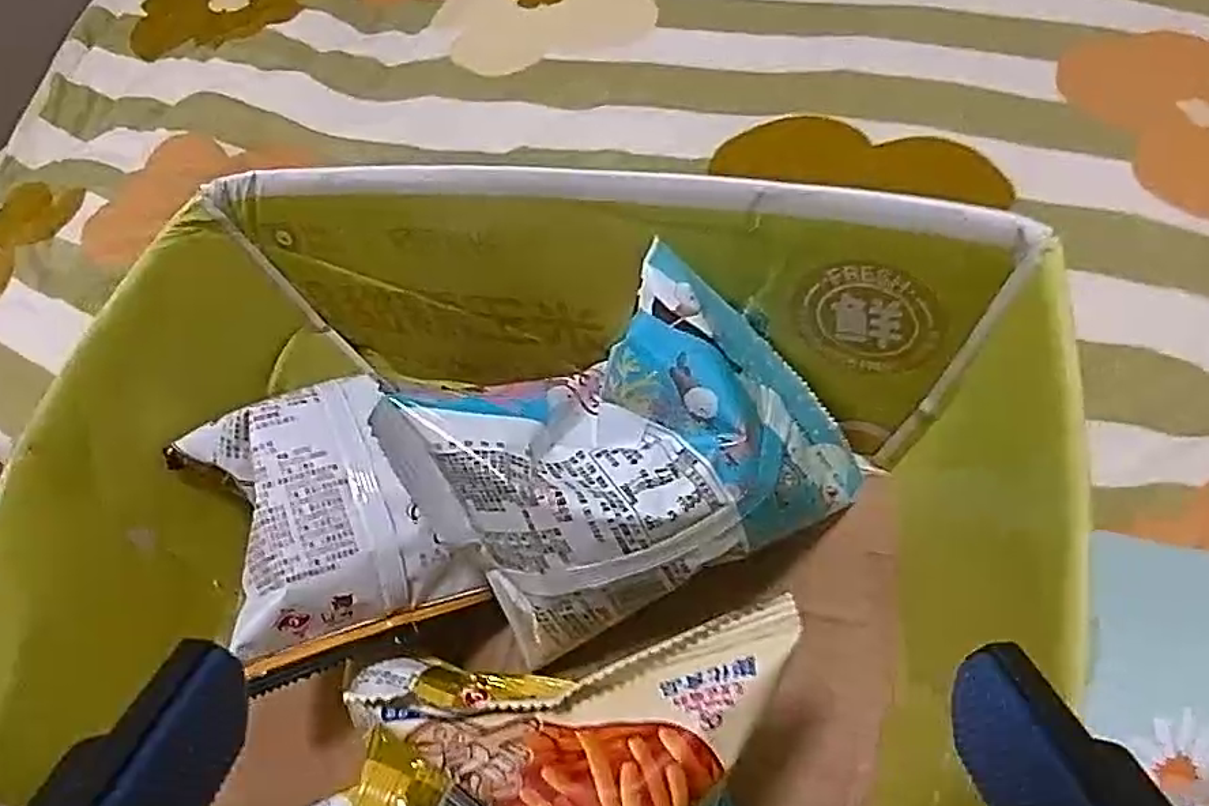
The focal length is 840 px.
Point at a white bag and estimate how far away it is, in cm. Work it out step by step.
Position in the image: (335, 518)
Opposite edges: (293, 391), (363, 622)
Apparent size = sqrt((363 - 293)**2 + (622 - 391)**2) = 241 px
Physical size ~ 8.1 cm
Distance = focal length * physical size / apparent size = 840 * 8.1 / 241 = 28.2 cm
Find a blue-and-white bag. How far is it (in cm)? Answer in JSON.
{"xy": [674, 437], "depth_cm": 23.8}
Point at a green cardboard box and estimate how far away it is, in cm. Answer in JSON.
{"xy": [48, 558], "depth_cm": 25.1}
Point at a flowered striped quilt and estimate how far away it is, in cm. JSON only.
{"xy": [866, 57], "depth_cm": 73.3}
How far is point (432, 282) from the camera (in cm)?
29.9
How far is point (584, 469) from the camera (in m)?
0.237
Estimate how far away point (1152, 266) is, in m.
0.536
